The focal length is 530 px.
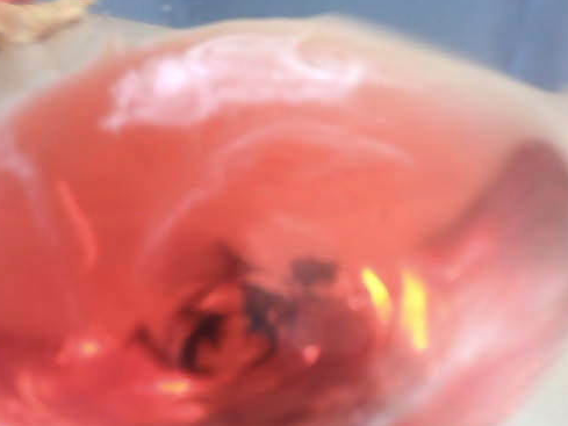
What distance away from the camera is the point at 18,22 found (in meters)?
0.825

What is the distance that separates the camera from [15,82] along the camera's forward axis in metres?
0.716

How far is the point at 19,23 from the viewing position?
0.824 m

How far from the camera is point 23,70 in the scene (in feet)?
2.462
